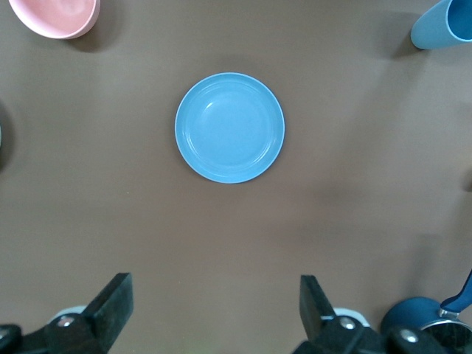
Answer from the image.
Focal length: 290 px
How much is the width of the blue plate?
a. 0.313 m
b. 0.200 m
c. 0.128 m
d. 0.082 m
b
